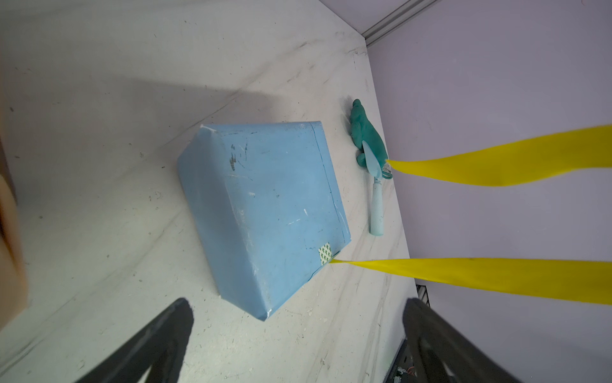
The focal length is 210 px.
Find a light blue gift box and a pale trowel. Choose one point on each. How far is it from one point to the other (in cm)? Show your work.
Light blue gift box: at (264, 212), depth ≈ 16.4 cm
Pale trowel: at (376, 206), depth ≈ 45.1 cm
Gap in the image plane ≈ 18.6 cm
Depth gap = 45.1 − 16.4 = 28.7 cm
Total distance = √(gap in the image plane² + depth gap²) = √(18.6² + 28.7²) = 34.2 cm
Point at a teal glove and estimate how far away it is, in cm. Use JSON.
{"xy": [366, 132], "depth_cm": 49.8}
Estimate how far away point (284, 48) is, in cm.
33.5
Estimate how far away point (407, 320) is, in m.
0.097
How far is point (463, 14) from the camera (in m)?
0.511
